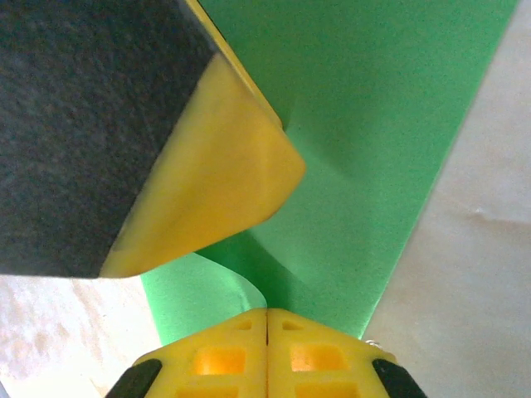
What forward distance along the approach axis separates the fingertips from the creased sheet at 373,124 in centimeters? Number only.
1.6
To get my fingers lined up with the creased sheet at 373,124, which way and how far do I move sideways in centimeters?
right: 2.7
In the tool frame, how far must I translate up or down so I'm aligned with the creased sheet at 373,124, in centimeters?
up: 5.4
